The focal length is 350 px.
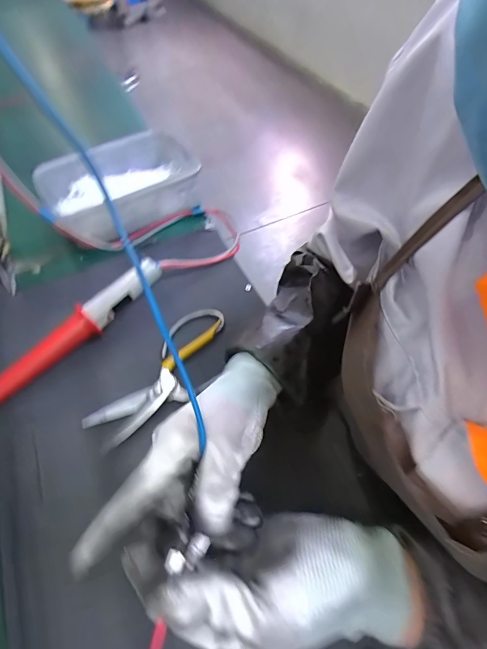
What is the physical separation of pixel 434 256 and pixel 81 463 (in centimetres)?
34.8

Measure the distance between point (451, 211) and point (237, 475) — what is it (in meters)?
0.195

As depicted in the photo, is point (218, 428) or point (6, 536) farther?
point (6, 536)

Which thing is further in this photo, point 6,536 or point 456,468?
point 6,536

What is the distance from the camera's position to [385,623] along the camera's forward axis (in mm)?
182

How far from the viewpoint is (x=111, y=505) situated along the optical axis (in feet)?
0.683

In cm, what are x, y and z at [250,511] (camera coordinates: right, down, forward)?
(0.5, 13.5, 24.6)

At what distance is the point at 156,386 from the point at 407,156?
0.312 metres

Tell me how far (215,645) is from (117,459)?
196 mm

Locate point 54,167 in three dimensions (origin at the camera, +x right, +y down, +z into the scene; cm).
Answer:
(-29.1, -24.0, 59.1)

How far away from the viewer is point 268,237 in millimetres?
1640

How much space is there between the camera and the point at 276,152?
2.210 m

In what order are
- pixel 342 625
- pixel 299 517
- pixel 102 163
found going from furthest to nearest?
pixel 102 163 > pixel 299 517 > pixel 342 625

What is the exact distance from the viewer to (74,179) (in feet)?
2.020

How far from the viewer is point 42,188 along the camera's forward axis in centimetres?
59.4

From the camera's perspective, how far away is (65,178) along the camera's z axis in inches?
23.85

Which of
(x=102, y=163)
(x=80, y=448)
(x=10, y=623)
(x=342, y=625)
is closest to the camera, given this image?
(x=342, y=625)

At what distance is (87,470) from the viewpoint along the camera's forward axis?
0.338m

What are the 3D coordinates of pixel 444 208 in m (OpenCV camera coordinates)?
(0.101, -0.058, 0.178)

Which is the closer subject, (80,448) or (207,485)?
(207,485)

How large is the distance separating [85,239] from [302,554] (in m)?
0.483

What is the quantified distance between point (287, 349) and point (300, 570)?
6.32 inches

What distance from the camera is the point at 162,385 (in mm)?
395
